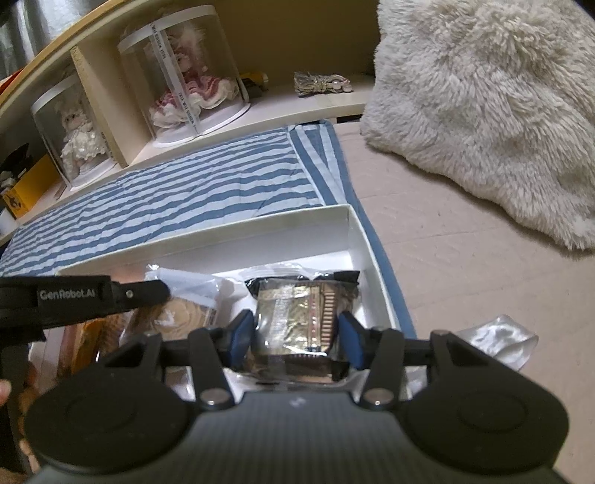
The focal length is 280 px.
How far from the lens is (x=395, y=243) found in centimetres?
24.3

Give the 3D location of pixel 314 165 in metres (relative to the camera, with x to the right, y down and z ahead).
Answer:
(0.019, -0.098, 0.300)

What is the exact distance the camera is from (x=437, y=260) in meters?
0.225

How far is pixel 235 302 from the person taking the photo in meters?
0.215

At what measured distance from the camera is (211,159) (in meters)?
0.360

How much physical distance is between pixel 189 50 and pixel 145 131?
0.198 metres

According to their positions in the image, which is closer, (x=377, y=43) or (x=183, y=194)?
(x=183, y=194)

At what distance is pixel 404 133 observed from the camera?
0.273m

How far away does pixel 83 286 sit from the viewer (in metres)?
0.102

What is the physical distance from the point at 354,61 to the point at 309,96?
219mm

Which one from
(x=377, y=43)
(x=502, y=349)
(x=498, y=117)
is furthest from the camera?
(x=377, y=43)

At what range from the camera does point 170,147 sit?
1.307 ft

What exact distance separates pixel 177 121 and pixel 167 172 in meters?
0.108

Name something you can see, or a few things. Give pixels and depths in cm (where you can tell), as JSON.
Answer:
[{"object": "box", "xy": [260, 226], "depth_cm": 20.9}, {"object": "dark foil packet", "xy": [298, 320]}, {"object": "fluffy cream pillow", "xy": [491, 111], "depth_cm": 18.1}, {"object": "crumpled clear wrapper", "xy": [498, 341]}]

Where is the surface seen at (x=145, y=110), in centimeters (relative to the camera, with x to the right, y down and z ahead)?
(-28.8, -27.0, 41.7)

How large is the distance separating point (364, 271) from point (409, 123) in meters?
0.189

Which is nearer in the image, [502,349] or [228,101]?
[502,349]

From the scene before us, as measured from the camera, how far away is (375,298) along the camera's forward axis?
164 millimetres
